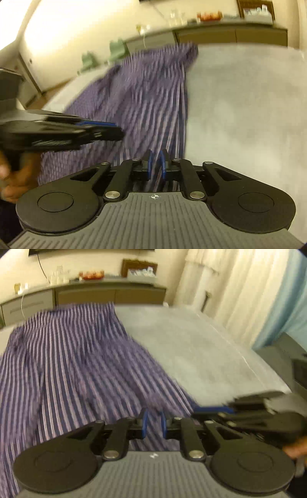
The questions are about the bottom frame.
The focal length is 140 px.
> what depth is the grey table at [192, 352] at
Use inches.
It's roughly 13.6 inches from the lens.
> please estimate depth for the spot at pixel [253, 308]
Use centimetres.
Its depth is about 111.6 centimetres.
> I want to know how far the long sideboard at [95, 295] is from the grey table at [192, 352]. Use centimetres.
Around 120.3 centimetres.
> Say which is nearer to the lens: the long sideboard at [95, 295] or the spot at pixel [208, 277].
Going with the long sideboard at [95, 295].
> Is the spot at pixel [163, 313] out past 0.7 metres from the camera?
no
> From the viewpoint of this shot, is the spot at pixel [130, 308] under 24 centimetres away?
no
